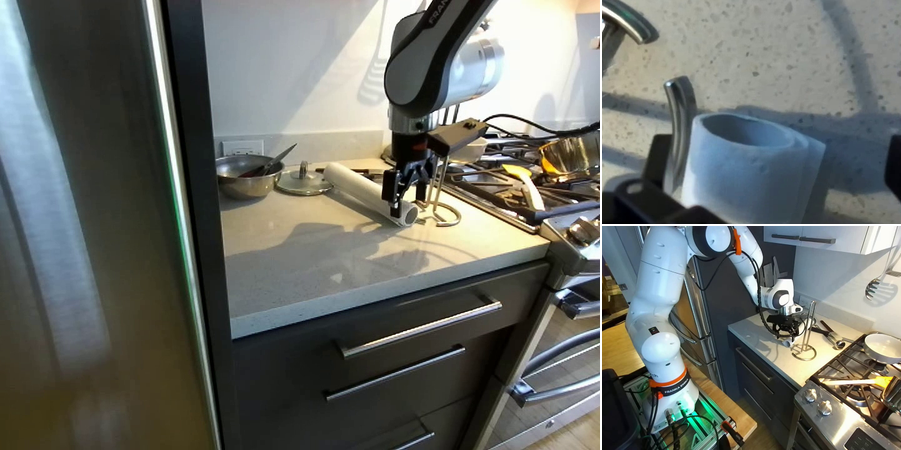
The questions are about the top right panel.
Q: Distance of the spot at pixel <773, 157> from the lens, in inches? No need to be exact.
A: 6 inches
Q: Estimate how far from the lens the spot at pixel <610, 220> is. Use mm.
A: 108 millimeters
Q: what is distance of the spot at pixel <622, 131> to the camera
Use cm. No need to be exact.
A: 21 centimeters
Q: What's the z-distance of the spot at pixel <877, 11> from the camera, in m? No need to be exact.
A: 0.19 meters
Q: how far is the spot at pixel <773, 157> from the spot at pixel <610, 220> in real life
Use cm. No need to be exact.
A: 7 centimeters
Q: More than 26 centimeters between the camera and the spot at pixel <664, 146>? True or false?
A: false
